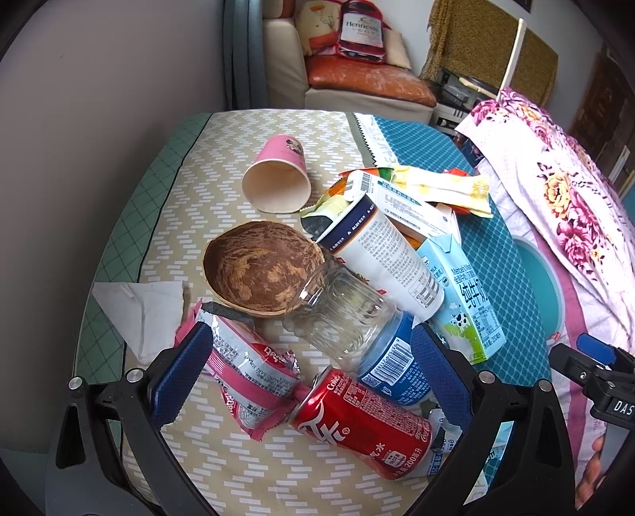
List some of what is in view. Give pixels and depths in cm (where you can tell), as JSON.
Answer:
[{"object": "red can", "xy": [363, 423], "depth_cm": 12.2}, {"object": "pink wrapper", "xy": [250, 377], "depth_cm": 14.3}, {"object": "clear bottle", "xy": [357, 330]}]

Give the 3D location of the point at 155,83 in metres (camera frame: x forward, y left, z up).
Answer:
(0.387, 0.376, 0.425)

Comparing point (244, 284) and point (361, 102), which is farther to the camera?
point (361, 102)

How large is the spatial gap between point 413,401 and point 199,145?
1.483 feet

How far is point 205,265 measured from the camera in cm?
19.3

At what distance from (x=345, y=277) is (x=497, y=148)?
0.759m

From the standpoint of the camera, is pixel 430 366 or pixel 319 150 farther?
pixel 319 150

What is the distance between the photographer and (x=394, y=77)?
3.002 ft

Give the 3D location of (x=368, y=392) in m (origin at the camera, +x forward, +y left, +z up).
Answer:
(0.140, -0.038, -0.089)

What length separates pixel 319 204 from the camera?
257 mm

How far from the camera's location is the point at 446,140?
42.8 centimetres

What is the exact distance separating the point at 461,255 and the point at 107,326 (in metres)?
0.370

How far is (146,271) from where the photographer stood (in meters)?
0.227

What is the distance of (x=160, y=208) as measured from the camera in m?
0.278

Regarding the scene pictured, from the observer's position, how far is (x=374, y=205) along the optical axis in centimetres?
17.7

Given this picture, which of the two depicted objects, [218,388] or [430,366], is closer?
[430,366]

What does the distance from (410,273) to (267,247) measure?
0.141m

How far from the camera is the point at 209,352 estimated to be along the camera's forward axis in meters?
0.098
